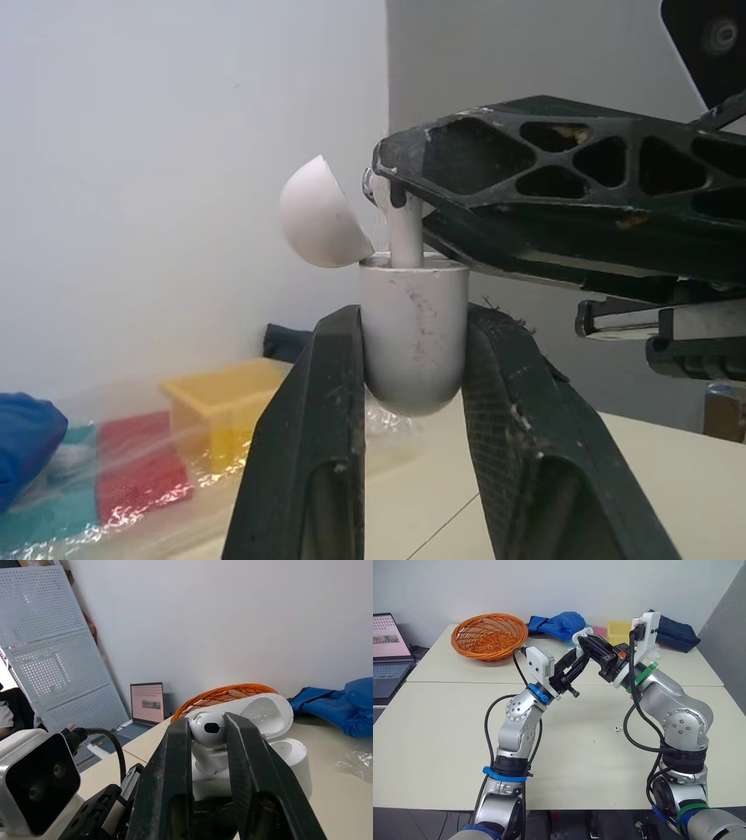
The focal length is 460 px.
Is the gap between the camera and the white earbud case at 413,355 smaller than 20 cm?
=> yes
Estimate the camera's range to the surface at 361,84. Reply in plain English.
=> 89.3 cm from the camera.
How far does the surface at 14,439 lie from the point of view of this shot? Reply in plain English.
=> 36.3 cm, roughly.
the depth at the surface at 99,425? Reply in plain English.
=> About 51.0 cm from the camera.
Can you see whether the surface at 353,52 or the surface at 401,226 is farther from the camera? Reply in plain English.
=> The surface at 353,52 is deeper.
